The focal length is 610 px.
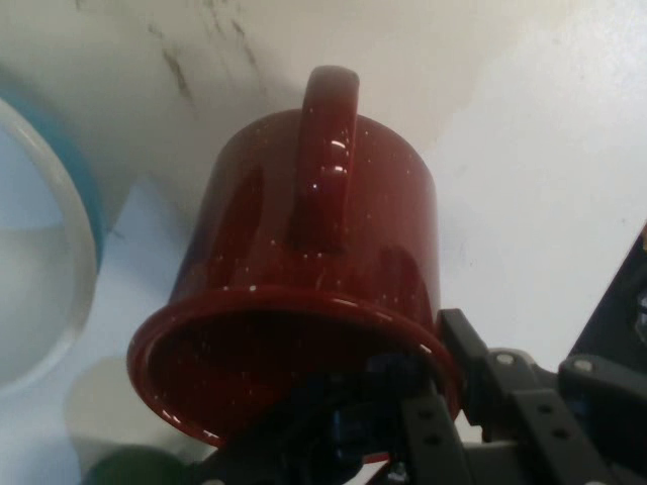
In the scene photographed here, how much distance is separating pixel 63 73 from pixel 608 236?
266 millimetres

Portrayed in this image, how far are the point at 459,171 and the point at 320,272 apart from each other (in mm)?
168

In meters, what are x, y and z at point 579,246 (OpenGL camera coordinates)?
(0.123, -0.002, -0.297)

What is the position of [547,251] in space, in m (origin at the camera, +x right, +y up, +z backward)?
(0.108, -0.005, -0.298)

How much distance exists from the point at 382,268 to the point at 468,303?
176 millimetres

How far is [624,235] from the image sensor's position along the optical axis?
293 mm

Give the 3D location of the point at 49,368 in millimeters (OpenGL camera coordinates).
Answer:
(-133, -61, -298)

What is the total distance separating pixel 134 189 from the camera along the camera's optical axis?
0.300 metres

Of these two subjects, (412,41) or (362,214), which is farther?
(412,41)

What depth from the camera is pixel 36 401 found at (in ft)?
1.164

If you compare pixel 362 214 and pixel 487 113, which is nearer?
pixel 362 214

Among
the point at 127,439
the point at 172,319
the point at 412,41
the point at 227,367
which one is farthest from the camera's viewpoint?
the point at 127,439

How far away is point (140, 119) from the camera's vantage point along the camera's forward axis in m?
0.288

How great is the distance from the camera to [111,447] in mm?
367

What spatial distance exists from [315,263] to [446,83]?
16.4 cm

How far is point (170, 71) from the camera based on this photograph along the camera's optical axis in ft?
0.915

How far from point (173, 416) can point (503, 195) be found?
18.3 centimetres

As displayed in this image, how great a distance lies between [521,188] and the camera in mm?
288

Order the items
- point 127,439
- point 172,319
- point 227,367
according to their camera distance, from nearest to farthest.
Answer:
point 172,319, point 227,367, point 127,439

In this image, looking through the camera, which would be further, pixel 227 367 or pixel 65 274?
pixel 65 274

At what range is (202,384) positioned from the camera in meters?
0.198

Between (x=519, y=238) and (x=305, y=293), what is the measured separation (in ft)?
0.632

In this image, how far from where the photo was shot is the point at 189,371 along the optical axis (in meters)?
0.194
